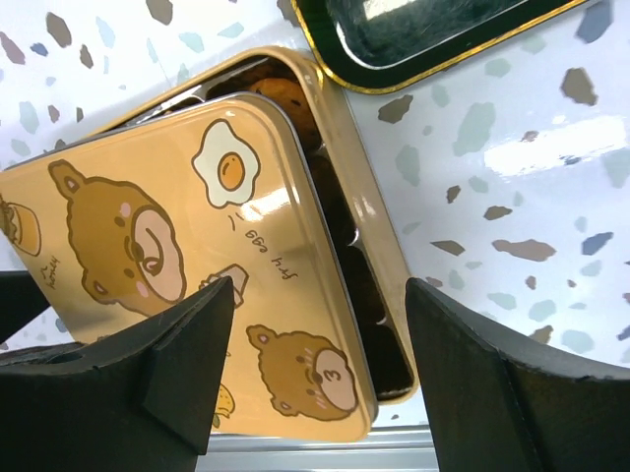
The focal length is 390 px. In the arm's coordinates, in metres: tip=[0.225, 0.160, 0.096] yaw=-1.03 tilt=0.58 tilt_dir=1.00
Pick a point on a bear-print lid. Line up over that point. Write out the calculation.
Bear-print lid: pixel (187, 199)
Where the gripper would land: (329, 273)
Gap right in the picture ≈ -0.062 m
Gap up in the picture ≈ 0.029 m
Picture right, in the arm's axes = (cos(yaw), sin(yaw)) = (cos(-1.03), sin(-1.03)) = (0.515, -0.857)
Picture up, in the arm's axes = (-sin(yaw), cos(yaw)) = (0.857, 0.515)
Move = gap right * picture right + gap up * picture up = -0.062 * (0.515, -0.857) + 0.029 * (0.857, 0.515) = (-0.007, 0.068) m
Target = tip + move = (0.225, 0.160) + (-0.007, 0.068) = (0.218, 0.228) m
Distance to move = sqrt((-0.007)^2 + 0.068^2) = 0.068 m
Lined up before the move (within 0.02 m)? 0.068 >= 0.02, so no
